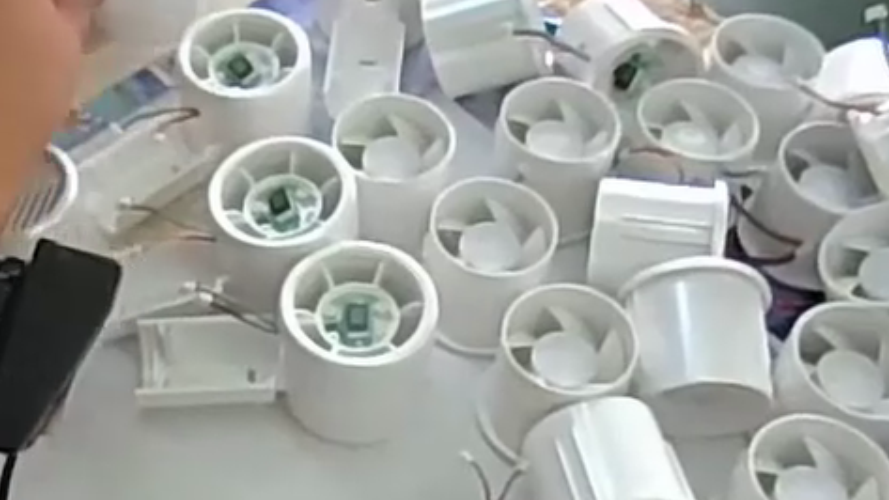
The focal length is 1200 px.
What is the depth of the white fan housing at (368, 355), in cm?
45.7
